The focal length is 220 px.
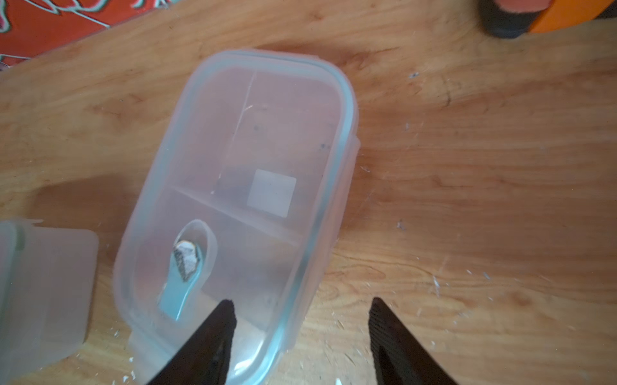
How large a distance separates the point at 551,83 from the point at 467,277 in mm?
141

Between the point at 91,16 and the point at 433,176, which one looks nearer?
the point at 433,176

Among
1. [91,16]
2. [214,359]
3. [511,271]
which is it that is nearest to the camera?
[214,359]

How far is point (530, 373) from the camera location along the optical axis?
129 mm

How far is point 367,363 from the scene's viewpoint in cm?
15.5

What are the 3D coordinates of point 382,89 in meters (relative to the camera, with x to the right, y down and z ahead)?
(0.071, -0.081, 0.190)

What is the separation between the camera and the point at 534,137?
14.9 cm

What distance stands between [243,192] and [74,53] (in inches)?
17.31

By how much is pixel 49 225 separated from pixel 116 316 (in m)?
0.188

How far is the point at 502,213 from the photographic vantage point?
0.147m

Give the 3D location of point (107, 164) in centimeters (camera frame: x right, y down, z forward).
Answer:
(-26.1, -2.9, 29.0)

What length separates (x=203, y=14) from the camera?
0.943ft

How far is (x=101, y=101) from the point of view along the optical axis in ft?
1.059

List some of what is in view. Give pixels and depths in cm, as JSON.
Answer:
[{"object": "lunch box", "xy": [246, 167], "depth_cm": 21.9}, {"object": "white sticker", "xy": [272, 193], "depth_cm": 20.5}]

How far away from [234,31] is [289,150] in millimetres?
168

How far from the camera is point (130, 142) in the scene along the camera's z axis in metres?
0.284

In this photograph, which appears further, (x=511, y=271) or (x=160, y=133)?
(x=160, y=133)

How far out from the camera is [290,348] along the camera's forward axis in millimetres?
172
